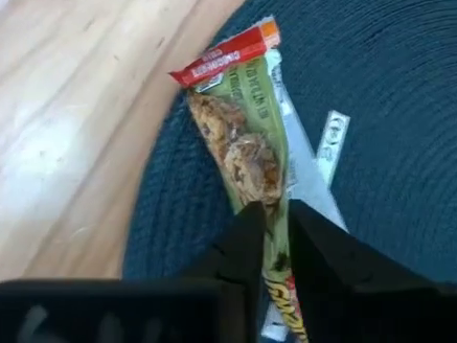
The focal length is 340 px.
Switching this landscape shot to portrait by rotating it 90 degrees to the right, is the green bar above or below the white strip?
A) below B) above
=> B) above
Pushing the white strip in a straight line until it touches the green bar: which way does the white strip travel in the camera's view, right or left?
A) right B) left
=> B) left
